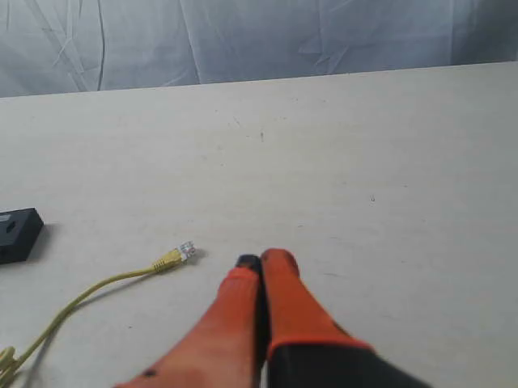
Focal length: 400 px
Moving forward 600 mm along where it's aimed, does the hand stay short of the black box at (20, 225)? Answer yes or no.
Answer:
No.
State the lateral offset of the black box at (20, 225) with respect to the gripper tips.
Answer:
Left: 229 mm.
